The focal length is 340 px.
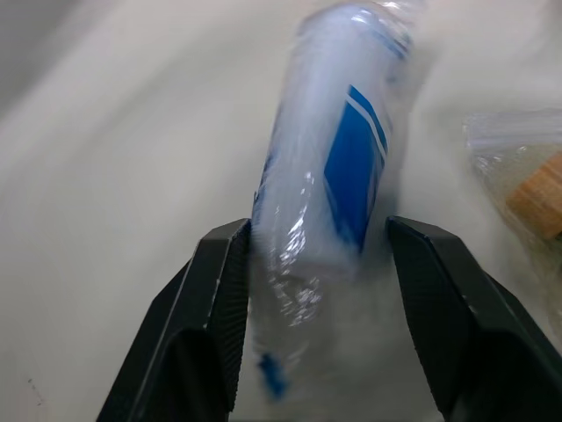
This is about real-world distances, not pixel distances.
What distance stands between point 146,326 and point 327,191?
51 mm

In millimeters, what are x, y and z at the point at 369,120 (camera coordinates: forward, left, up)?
(100, -25, 26)

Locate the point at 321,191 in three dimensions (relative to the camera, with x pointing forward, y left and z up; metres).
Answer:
(0.086, -0.010, 0.005)

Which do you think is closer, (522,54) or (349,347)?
(349,347)

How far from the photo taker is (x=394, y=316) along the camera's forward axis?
8.7 centimetres

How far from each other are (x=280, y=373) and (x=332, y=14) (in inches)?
4.33

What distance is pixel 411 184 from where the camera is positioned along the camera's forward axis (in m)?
0.103

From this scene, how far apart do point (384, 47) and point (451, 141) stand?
0.038m

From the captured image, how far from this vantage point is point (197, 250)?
7.5 cm

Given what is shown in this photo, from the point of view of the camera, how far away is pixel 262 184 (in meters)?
0.093

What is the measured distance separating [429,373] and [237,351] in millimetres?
42

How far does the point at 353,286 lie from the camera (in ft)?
0.294

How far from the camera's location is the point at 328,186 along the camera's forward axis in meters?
0.087

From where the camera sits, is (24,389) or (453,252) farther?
(24,389)

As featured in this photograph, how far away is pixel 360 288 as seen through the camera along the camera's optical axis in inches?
3.56

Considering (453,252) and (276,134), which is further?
(276,134)

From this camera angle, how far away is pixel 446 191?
3.95 inches

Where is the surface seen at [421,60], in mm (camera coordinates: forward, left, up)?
(120, -49, 53)

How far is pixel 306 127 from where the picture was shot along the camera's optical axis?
0.093 m

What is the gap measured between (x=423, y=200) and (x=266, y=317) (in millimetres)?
56

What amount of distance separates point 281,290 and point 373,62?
0.247 feet
